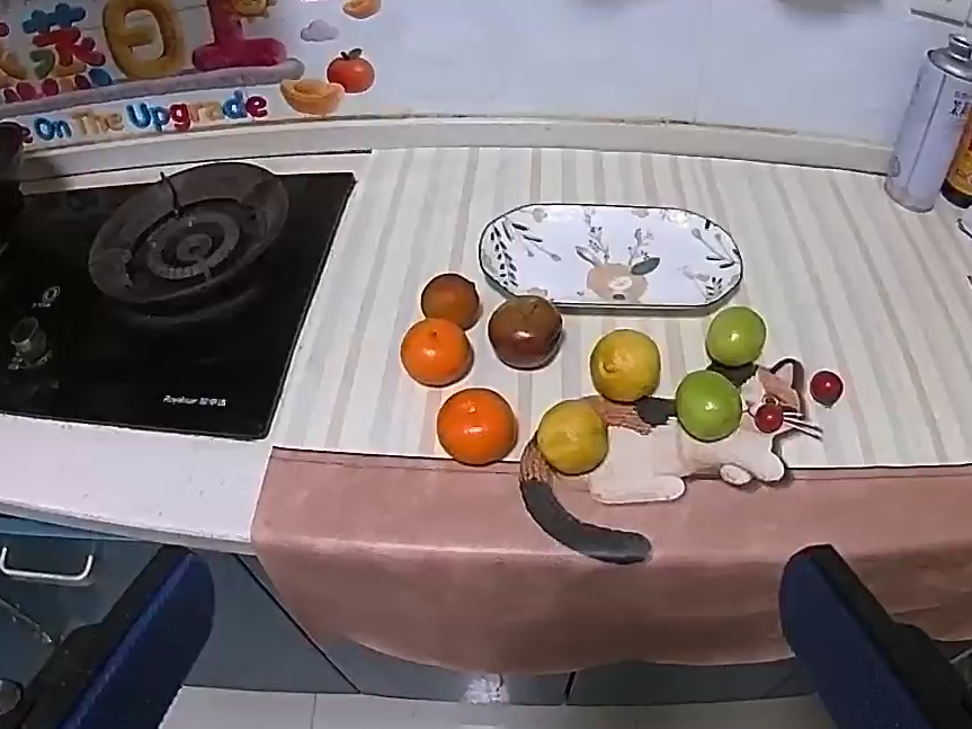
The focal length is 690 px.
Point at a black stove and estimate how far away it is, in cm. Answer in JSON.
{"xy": [153, 307], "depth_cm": 68.9}
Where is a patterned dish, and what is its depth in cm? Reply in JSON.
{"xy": [586, 256], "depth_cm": 73.5}
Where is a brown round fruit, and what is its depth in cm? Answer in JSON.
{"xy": [529, 327], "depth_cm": 60.8}
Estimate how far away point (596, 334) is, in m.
0.669
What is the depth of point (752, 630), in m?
0.591
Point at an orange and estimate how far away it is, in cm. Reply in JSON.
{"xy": [479, 428], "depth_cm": 55.3}
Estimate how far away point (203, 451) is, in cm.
58.7
